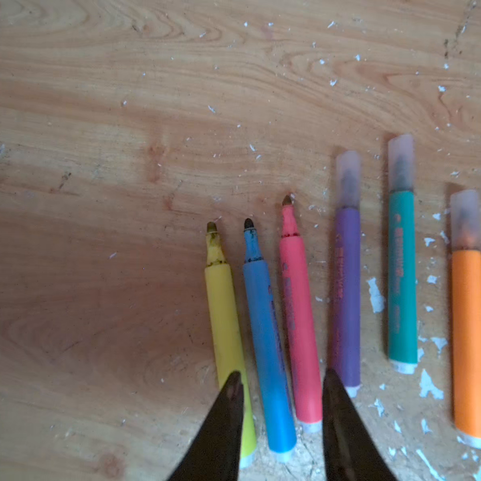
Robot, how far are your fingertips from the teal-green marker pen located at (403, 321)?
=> 9.3 cm
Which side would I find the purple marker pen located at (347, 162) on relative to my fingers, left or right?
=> Right
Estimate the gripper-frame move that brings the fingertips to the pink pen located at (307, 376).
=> Right 1.8 cm, down 4.4 cm and forward 3.7 cm
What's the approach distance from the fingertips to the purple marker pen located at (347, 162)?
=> 10.9 cm
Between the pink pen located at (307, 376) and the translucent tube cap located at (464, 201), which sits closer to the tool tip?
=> The pink pen
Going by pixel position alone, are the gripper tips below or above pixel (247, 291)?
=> Below
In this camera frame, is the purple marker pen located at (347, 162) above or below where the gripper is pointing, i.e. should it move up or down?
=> Up
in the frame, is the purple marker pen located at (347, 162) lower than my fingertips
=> No
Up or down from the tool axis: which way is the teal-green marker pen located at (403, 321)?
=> Down
